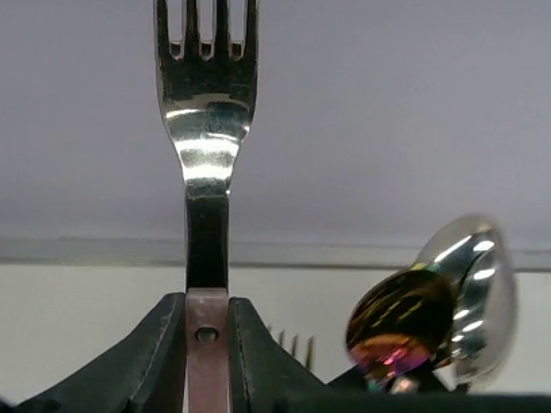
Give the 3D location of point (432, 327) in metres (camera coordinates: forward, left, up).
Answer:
(0.205, -0.060, -0.046)

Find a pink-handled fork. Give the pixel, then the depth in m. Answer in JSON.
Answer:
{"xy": [206, 118], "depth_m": 0.130}

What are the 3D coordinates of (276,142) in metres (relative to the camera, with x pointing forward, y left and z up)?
(0.386, 0.000, 0.045)

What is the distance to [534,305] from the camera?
1.508 feet

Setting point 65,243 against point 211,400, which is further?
point 65,243

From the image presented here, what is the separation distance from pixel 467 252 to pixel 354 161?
0.609 ft

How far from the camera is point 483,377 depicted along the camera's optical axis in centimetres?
23.5

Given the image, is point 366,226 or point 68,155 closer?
point 68,155

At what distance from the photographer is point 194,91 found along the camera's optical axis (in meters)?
0.131

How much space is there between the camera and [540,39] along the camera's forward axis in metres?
0.348

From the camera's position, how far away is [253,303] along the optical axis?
415 mm

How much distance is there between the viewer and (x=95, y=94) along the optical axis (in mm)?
338

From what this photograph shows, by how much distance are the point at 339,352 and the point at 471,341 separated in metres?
0.186

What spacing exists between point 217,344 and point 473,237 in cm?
14.5

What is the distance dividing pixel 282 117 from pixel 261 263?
0.134 metres

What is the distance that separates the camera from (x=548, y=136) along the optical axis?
40.9 cm

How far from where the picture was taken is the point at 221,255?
0.430 feet
